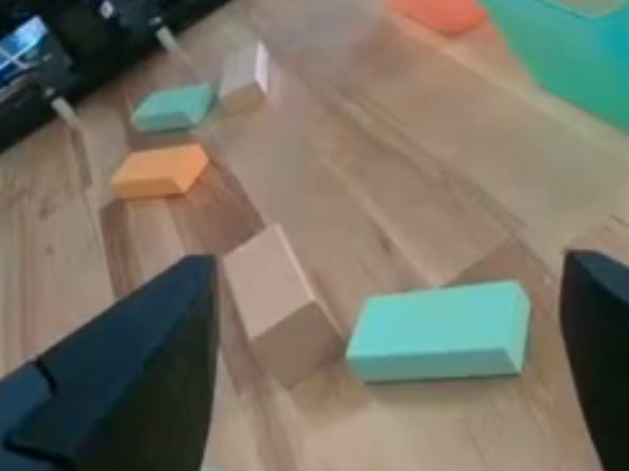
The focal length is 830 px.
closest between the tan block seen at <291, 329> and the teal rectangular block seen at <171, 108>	tan block
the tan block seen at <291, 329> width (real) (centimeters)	3.0
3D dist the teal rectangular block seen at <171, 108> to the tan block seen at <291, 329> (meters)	0.299
